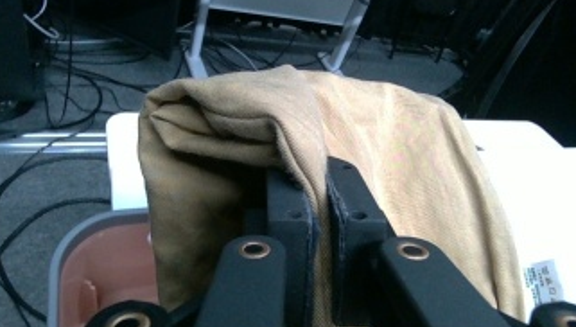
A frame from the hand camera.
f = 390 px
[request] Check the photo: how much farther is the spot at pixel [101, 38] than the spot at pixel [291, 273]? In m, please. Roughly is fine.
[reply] Roughly 1.58 meters
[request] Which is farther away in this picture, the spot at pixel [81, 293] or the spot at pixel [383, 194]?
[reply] The spot at pixel [81, 293]
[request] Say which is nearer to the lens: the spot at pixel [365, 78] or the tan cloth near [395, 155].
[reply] The tan cloth near [395, 155]
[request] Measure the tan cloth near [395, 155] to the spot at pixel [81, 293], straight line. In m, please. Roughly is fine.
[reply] Roughly 0.19 meters
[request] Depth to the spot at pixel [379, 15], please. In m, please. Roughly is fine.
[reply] Roughly 2.41 meters
